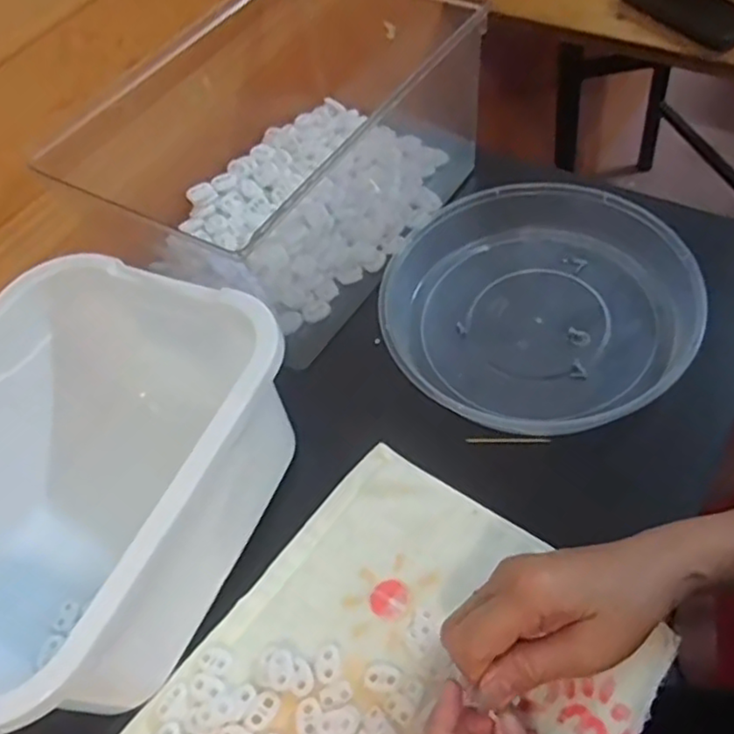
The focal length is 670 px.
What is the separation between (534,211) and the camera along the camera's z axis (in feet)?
1.849

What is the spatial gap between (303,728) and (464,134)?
0.517 metres

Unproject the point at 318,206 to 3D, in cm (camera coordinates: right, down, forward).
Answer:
(-3.8, -13.5, 59.1)

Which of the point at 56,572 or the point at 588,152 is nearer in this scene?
the point at 56,572

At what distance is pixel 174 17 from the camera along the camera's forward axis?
0.580 meters

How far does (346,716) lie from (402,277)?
0.305 meters

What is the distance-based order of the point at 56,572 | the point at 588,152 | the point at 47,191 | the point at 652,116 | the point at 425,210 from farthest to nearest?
the point at 588,152 > the point at 652,116 > the point at 425,210 > the point at 47,191 > the point at 56,572

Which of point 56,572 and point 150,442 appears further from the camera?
point 150,442

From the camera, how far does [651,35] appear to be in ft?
2.481

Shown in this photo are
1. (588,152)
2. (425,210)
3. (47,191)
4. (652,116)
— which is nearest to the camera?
(47,191)

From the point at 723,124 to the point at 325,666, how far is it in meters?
1.700

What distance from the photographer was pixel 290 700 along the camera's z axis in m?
0.383

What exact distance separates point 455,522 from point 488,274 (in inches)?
8.86

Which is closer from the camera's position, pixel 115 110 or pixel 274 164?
pixel 115 110

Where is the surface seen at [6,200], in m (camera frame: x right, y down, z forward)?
(-0.245, -0.114, 0.514)

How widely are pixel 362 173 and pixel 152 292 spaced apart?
25.3cm

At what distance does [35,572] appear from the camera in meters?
0.474

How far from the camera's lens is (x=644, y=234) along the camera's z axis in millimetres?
516

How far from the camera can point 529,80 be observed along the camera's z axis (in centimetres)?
106.7

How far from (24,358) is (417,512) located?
274mm

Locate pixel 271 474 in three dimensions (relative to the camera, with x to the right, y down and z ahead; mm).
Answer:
(-62, 74, 465)

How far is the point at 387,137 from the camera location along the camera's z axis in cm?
66.6

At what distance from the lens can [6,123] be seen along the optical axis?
49.6 centimetres
